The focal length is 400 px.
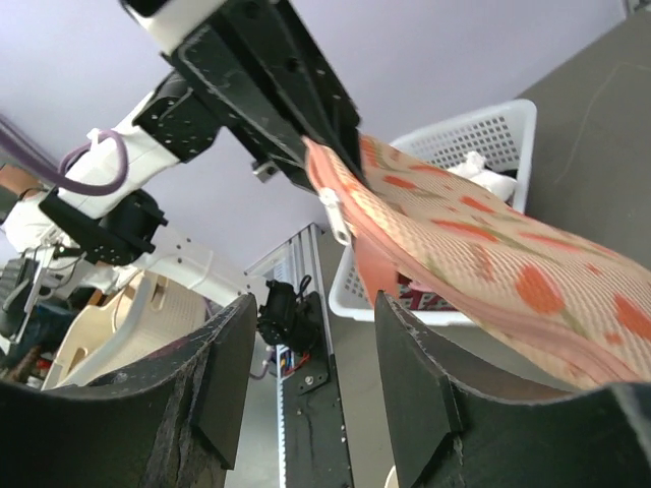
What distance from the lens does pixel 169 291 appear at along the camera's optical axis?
931 millimetres

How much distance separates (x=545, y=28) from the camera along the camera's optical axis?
71.2 cm

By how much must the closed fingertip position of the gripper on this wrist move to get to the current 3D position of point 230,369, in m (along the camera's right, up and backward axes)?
(-0.022, -0.012, 0.043)

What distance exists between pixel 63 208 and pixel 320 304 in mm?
459

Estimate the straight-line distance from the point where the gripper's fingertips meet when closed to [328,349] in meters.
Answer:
0.56

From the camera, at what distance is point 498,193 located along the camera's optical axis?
47.3cm

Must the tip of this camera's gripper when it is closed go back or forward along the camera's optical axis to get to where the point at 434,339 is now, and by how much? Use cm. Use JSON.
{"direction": "back", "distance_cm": 5.0}

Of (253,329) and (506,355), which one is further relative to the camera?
(506,355)

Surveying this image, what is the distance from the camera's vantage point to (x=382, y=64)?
0.72 metres

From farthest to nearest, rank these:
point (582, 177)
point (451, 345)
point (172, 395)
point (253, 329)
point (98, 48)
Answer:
point (98, 48) → point (582, 177) → point (253, 329) → point (451, 345) → point (172, 395)

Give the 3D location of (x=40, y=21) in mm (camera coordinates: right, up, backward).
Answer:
(-451, 357, -623)

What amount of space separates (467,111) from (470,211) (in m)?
0.66

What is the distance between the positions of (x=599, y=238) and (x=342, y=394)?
41.9 cm

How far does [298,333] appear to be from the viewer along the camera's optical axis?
681mm

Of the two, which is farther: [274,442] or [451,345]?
[274,442]

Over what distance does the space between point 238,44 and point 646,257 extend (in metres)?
0.49

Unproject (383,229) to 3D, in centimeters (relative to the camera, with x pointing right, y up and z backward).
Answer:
(2.3, 0.7, -15.5)

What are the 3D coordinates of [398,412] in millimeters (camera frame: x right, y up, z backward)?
(19, -44, -106)

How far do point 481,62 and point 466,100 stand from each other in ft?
0.24

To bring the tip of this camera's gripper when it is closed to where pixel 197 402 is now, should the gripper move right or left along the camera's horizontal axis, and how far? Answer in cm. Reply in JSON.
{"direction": "left", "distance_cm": 2.2}

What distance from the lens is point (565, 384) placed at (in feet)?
1.42

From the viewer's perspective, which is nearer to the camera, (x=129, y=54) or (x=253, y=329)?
(x=253, y=329)

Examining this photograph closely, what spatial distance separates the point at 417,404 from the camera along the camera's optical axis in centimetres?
8.6

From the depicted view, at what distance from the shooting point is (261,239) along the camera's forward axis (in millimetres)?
967

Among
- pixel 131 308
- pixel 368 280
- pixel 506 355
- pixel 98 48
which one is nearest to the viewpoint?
pixel 368 280

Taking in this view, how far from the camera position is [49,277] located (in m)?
0.83

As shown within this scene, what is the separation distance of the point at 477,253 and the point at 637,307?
2.86 inches
